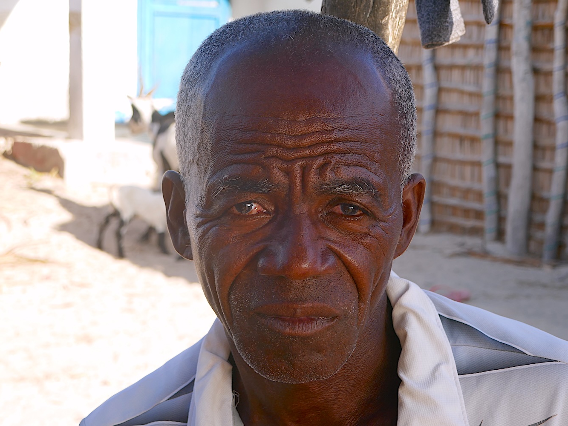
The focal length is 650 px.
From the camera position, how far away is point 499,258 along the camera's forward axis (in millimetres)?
6187

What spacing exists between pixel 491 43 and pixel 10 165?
6.12 meters

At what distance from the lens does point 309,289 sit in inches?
48.2

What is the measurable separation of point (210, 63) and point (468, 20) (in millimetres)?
5790

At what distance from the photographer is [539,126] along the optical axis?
6186mm

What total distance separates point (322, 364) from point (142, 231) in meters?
6.17

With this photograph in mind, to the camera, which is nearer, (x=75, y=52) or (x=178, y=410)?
(x=178, y=410)

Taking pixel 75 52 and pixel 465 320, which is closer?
pixel 465 320

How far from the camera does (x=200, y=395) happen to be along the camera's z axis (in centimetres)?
148

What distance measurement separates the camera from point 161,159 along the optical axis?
21.6ft

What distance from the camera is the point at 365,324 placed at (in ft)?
4.61

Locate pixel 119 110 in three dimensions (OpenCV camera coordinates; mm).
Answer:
(-2892, -1803, 11551)

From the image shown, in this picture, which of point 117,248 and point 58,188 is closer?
point 117,248

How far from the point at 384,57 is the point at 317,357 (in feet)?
2.12

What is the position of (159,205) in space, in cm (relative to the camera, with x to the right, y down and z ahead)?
(-124, -8, 650)

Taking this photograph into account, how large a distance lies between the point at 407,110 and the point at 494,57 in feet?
17.8

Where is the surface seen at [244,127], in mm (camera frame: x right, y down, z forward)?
(-79, -171, 1301)

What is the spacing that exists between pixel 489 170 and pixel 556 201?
0.81 metres

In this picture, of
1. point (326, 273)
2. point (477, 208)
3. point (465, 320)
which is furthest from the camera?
point (477, 208)

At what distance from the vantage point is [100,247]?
636 cm

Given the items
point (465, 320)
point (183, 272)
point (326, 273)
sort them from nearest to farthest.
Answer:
1. point (326, 273)
2. point (465, 320)
3. point (183, 272)

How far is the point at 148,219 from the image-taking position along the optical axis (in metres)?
6.53

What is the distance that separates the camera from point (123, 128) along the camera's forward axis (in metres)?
11.5
